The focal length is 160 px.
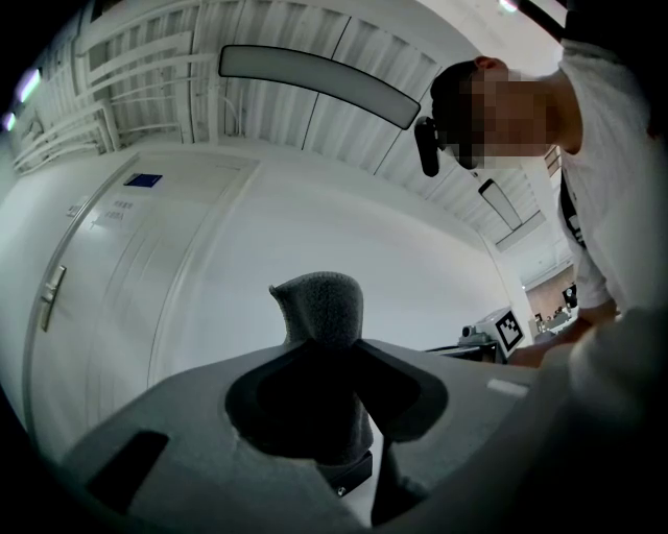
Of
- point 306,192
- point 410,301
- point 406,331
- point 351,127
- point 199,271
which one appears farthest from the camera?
point 351,127

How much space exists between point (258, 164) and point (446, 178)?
178.1cm

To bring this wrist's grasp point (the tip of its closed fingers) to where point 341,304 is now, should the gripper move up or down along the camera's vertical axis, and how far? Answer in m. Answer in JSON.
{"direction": "up", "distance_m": 0.026}

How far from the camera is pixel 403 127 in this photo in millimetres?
751

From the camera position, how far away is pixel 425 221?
1.281 m

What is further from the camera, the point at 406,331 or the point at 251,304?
the point at 406,331

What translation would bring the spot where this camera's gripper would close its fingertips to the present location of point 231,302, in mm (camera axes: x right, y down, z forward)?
(-360, 81, 363)

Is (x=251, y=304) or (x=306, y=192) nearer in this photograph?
(x=251, y=304)

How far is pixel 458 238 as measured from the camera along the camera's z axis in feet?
4.755

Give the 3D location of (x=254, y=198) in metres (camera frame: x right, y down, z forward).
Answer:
(-0.412, -0.336, 0.724)

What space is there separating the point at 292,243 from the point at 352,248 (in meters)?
0.294

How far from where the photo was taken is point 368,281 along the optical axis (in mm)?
725

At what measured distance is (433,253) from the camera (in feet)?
3.488

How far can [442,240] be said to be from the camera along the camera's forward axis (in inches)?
48.54

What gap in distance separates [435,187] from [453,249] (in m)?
0.753

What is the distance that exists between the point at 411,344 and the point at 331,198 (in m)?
0.918

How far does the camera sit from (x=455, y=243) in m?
1.337

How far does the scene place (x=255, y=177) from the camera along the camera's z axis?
2.625 ft

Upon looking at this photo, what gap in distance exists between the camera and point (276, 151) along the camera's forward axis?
1029 mm

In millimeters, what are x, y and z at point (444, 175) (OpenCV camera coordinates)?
(1154, -930, 1330)

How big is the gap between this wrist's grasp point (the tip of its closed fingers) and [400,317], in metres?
0.679

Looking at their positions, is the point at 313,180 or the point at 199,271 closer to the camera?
the point at 199,271

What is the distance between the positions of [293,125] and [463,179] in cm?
180.0

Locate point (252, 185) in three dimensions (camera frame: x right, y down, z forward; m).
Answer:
(-0.460, -0.441, 0.767)

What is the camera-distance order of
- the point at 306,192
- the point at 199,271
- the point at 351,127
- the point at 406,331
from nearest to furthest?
1. the point at 199,271
2. the point at 406,331
3. the point at 306,192
4. the point at 351,127

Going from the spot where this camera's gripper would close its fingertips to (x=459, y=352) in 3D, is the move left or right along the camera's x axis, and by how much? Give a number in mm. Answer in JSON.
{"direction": "right", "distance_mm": 185}

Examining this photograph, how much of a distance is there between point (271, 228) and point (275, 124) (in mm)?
1039
